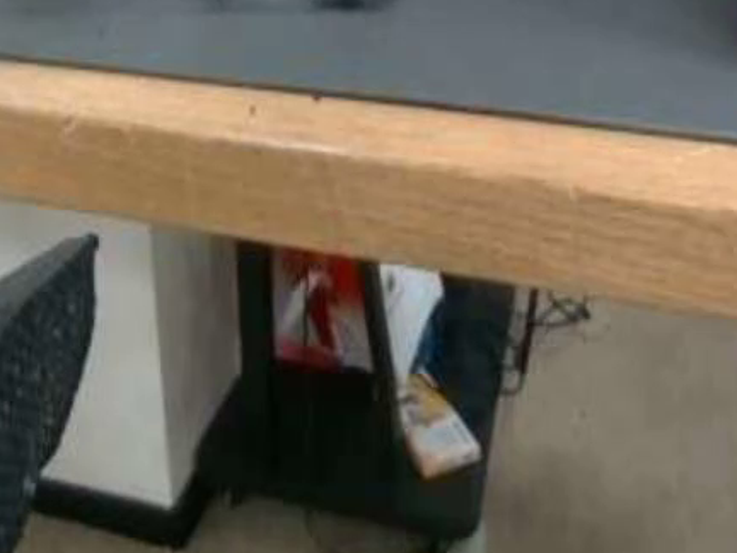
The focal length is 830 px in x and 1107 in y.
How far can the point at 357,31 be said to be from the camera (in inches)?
11.15

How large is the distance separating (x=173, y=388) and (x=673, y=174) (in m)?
1.066

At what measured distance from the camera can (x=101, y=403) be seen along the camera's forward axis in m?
1.193

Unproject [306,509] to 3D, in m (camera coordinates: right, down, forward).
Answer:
(-0.096, 0.270, 1.304)

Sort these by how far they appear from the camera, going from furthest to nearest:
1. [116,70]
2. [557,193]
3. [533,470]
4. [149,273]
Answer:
[533,470] > [149,273] > [116,70] > [557,193]

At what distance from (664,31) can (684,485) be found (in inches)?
47.45

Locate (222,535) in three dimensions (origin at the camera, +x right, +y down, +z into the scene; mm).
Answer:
(-219, 290, 1260)

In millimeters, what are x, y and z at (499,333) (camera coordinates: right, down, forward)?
(238, 77, 1516)

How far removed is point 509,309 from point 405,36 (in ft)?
4.349

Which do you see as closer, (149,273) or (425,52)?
(425,52)

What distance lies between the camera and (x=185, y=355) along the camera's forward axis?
1212mm

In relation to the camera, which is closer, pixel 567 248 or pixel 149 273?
pixel 567 248

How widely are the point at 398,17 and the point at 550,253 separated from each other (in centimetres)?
13.1

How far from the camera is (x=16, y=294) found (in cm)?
10.3

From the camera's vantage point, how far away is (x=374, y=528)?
1.277 m

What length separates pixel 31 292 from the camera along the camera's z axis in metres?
0.103

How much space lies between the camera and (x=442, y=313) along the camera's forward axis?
1.540 meters

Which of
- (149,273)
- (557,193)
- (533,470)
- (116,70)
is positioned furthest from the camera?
(533,470)

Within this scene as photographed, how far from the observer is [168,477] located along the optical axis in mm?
1209

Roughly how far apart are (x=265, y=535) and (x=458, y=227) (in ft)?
3.682

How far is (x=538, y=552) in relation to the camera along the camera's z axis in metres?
1.250

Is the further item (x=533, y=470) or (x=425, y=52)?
(x=533, y=470)

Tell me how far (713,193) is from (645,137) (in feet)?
0.097
